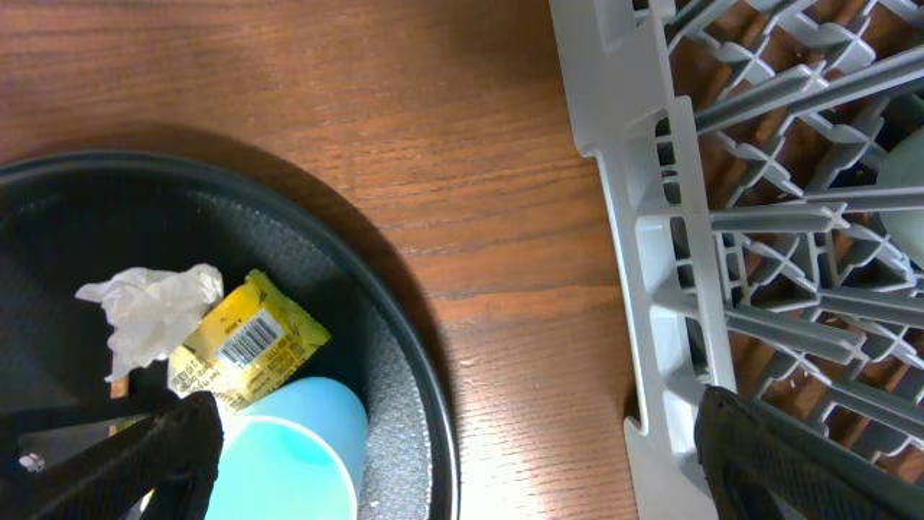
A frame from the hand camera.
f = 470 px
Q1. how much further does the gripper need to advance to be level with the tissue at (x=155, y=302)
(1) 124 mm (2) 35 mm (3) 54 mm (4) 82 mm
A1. (1) 124 mm

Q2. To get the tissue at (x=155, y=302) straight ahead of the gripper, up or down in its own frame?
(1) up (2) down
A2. (2) down

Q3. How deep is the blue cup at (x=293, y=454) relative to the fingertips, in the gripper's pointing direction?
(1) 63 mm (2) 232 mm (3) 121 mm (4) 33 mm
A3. (3) 121 mm

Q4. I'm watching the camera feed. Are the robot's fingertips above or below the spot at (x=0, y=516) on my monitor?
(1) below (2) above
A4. (2) above

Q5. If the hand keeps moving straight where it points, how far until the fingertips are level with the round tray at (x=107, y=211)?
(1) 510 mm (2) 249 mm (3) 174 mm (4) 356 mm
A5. (3) 174 mm

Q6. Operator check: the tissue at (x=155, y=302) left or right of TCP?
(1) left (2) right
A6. (1) left

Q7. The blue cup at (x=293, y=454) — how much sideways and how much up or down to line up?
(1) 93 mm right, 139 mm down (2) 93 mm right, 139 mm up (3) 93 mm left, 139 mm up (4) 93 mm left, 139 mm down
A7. (4) 93 mm left, 139 mm down

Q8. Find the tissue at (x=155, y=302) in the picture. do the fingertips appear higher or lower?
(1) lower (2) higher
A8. (1) lower

